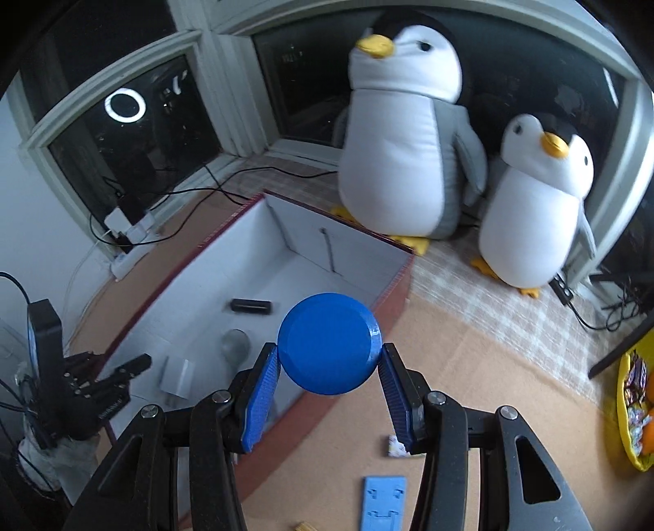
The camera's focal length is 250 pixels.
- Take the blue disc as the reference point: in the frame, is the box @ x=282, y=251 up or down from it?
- up
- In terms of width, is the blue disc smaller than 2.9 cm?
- no
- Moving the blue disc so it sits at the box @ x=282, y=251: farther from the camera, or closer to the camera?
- farther
